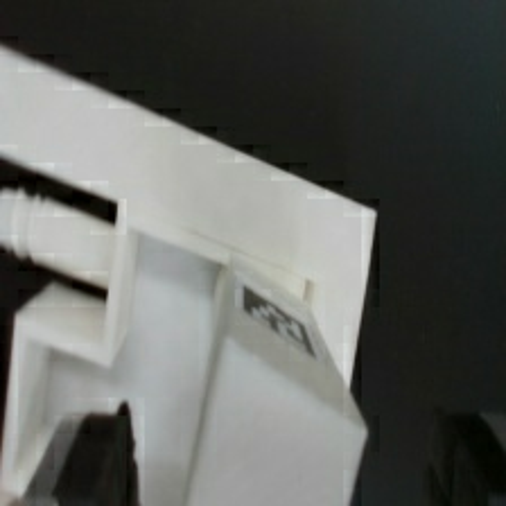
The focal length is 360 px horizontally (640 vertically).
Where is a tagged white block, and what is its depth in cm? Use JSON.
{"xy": [281, 423], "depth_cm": 7.3}
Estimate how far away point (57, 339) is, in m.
0.136
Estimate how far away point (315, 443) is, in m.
0.074
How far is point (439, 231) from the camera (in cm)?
17.4
